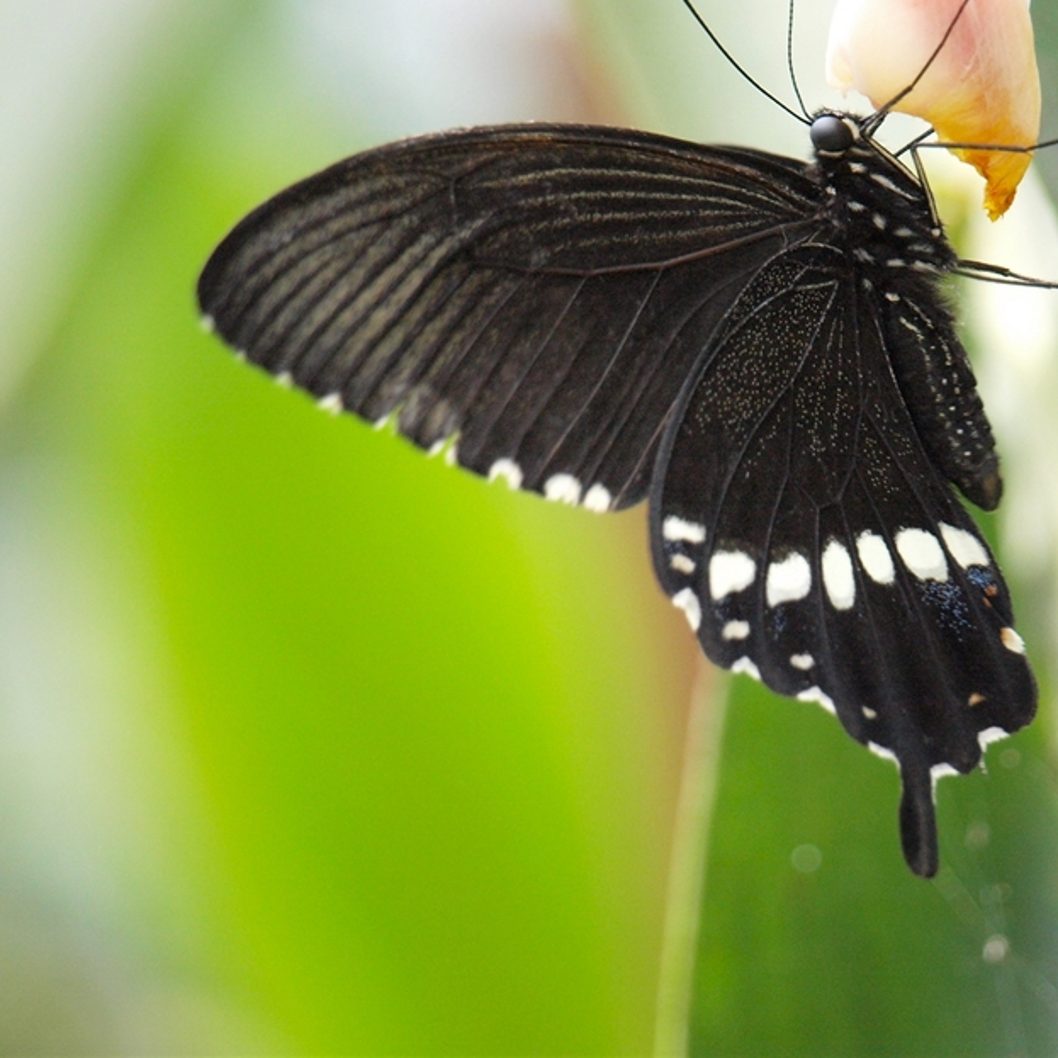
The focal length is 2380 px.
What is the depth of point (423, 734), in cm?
23.6
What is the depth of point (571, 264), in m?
0.20
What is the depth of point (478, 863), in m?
0.24
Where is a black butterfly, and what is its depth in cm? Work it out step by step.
Pixel: (685, 393)
Opposite edges: (330, 170), (1033, 685)
Span in pixels = √((1033 − 330)² + (685 − 170)²) = 871 px
True span ≈ 7.4 cm
Depth = focal length × true span ÷ span in pixels = 2380 × 7.4 ÷ 871 = 20.2 cm
